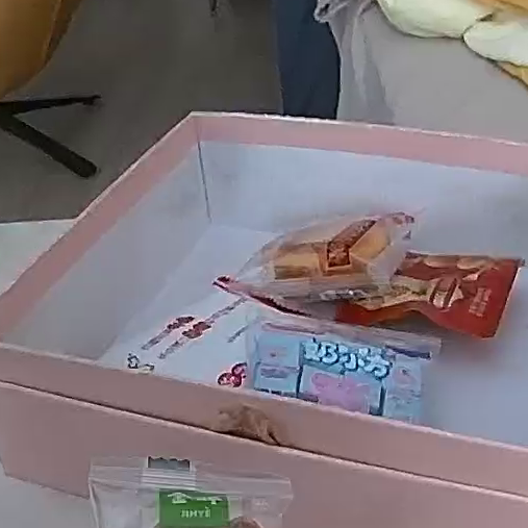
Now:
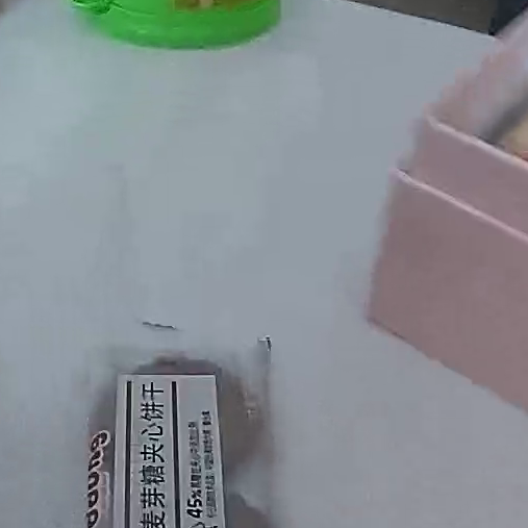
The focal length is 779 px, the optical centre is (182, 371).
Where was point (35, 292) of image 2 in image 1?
out of view
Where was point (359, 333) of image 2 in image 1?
out of view
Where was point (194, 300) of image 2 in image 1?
out of view
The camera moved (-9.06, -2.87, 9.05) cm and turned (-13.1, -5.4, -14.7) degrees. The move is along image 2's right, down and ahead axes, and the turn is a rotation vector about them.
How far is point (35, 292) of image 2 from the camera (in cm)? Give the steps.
Match in image 1: out of view, so can't triangulate
Estimated depth ≈ 21.5 cm
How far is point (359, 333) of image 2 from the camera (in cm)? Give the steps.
Match in image 1: out of view, so can't triangulate
Estimated depth ≈ 20.4 cm
